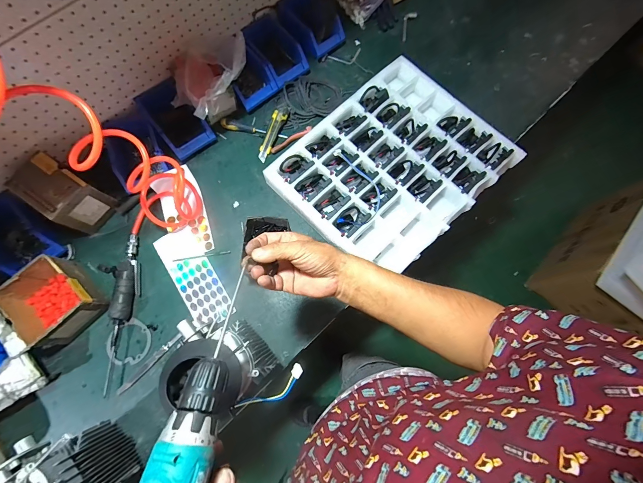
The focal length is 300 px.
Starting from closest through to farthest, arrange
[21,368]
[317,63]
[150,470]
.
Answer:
[150,470] < [21,368] < [317,63]

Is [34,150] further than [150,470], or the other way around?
[34,150]

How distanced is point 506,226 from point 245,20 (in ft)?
4.925

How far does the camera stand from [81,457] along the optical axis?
21.09 inches

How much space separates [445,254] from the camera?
167.6 centimetres

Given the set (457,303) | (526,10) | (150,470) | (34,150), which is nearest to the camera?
(150,470)

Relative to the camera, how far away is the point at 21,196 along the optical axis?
681 millimetres

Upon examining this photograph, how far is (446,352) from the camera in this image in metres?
0.388

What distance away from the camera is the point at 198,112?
72.1 centimetres

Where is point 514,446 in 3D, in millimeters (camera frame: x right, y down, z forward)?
(125, 133, 192)

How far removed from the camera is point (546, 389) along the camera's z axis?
0.725 feet

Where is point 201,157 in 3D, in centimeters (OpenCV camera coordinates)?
(-32.7, -23.2, 83.7)

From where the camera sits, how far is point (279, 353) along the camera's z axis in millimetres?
723

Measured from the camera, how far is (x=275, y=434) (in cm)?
123.0

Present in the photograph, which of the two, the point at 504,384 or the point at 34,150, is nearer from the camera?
the point at 504,384

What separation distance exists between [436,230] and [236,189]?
0.534m

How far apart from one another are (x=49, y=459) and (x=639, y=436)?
73.8 cm

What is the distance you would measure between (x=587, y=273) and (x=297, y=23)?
1.489m

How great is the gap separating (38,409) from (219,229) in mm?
558

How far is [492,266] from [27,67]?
1.875 meters

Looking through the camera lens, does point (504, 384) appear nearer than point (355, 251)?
Yes

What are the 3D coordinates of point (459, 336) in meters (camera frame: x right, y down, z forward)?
(0.174, 0.120, 0.375)

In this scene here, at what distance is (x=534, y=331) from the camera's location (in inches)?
12.44
